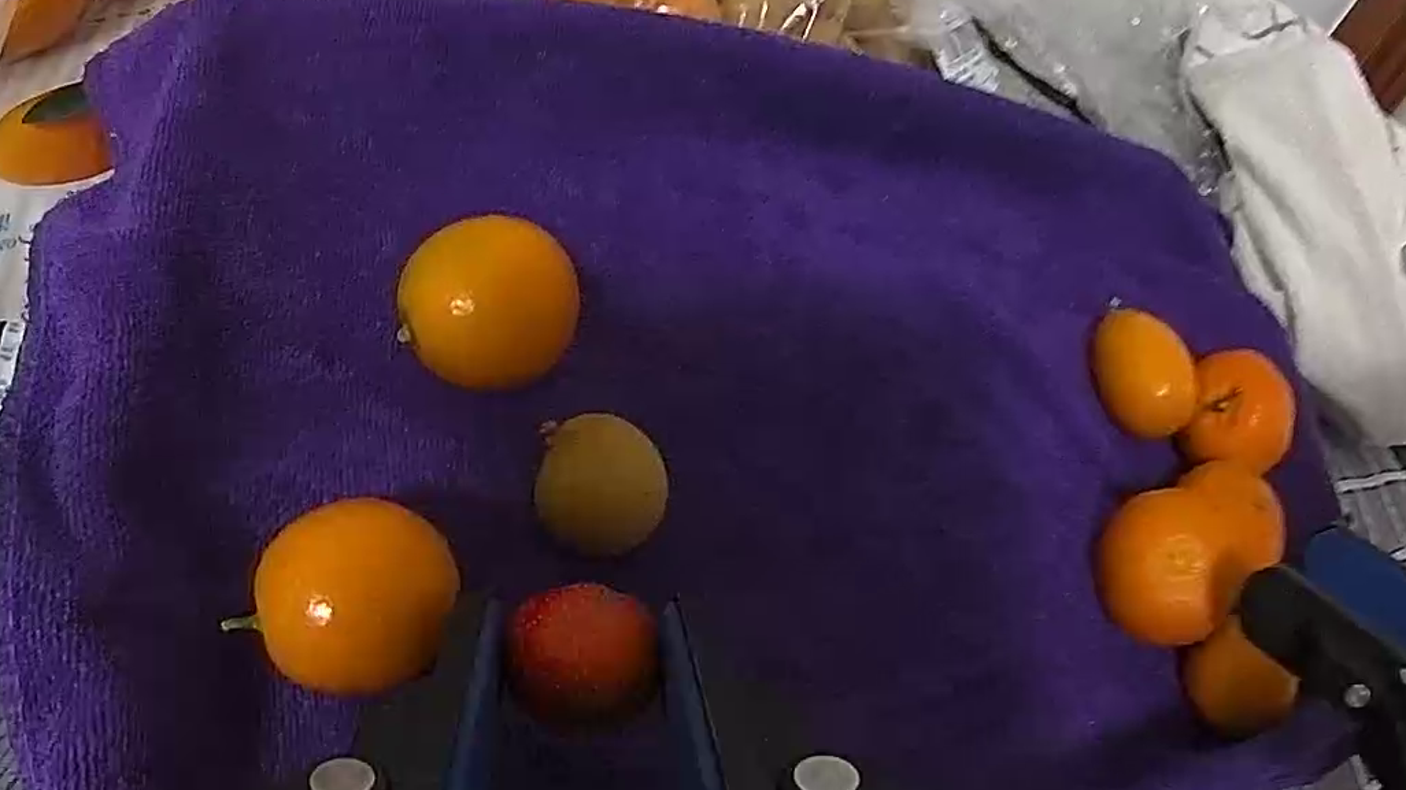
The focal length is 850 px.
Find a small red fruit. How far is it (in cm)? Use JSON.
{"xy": [580, 642], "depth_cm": 11.3}
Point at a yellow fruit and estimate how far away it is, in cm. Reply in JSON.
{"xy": [603, 477], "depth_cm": 14.6}
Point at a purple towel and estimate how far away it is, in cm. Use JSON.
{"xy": [847, 273], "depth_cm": 21.4}
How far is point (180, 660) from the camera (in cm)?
11.0
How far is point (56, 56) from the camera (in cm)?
19.9
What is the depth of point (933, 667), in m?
0.163
